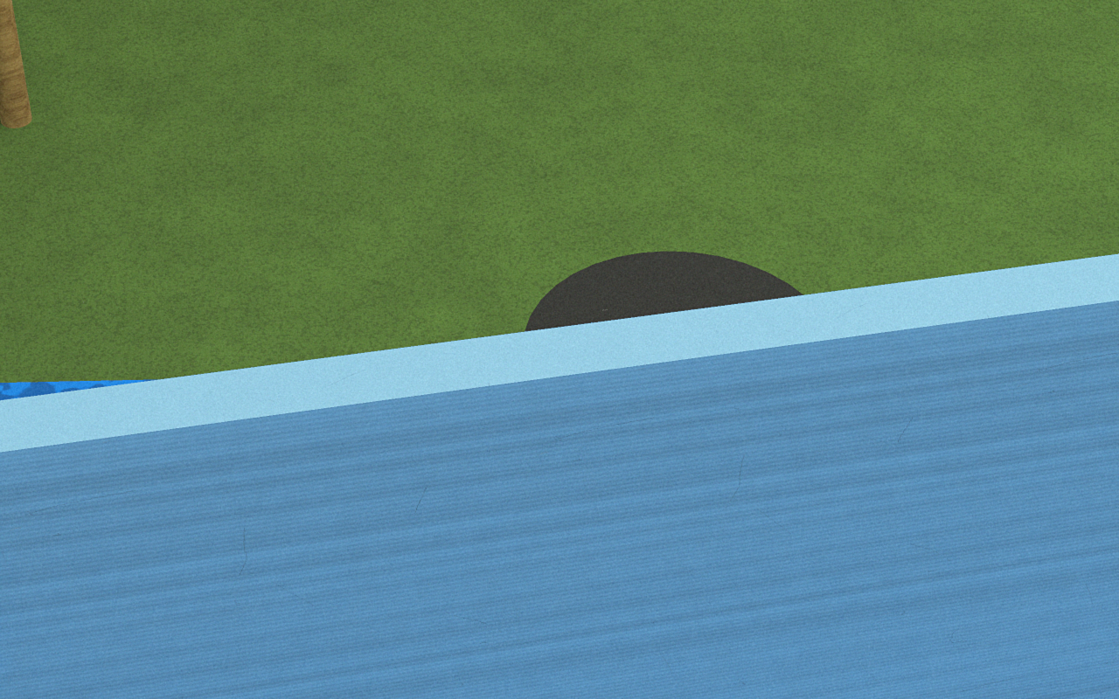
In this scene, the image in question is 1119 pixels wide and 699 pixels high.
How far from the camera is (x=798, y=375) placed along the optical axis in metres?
0.22

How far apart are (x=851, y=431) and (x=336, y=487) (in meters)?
0.06

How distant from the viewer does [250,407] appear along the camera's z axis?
0.687ft

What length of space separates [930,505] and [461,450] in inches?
2.34

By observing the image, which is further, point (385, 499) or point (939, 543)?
point (939, 543)

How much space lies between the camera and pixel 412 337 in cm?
165.8

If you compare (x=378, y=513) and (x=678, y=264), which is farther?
(x=678, y=264)

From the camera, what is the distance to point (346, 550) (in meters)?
0.22

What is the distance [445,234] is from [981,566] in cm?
152.4

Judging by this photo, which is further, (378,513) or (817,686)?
(817,686)

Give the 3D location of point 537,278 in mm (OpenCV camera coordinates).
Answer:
(-19, -60, 1720)

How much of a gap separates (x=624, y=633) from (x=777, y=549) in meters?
0.02

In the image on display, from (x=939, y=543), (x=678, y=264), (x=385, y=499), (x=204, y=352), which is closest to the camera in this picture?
(x=385, y=499)

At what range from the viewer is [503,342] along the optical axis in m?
0.22

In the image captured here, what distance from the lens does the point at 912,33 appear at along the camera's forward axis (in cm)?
202.8

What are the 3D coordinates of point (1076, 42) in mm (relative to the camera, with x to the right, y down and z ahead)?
(510, -303, 2024)

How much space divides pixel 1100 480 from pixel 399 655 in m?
0.09

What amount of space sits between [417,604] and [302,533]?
0.061 ft

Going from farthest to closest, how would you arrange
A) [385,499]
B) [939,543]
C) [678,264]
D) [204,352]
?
[204,352] > [678,264] > [939,543] > [385,499]

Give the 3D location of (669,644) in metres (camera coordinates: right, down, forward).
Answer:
(0.013, 0.036, 0.247)

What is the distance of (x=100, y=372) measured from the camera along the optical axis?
1.62m

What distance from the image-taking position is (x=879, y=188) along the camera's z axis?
1.83 meters

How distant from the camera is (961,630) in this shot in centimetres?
25.8
